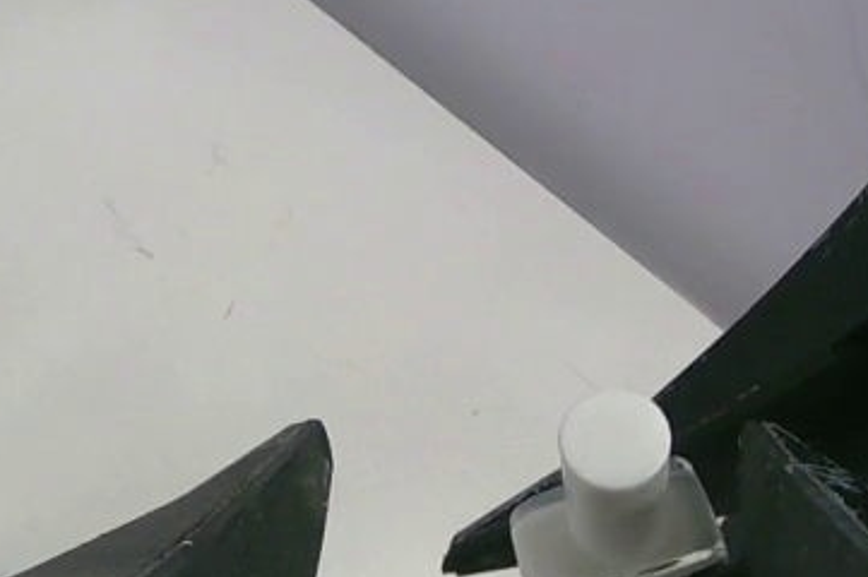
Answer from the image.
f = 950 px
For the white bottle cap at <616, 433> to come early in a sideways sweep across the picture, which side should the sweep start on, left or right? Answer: Right
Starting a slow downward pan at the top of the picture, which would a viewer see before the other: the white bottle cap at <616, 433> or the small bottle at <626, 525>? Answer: The white bottle cap
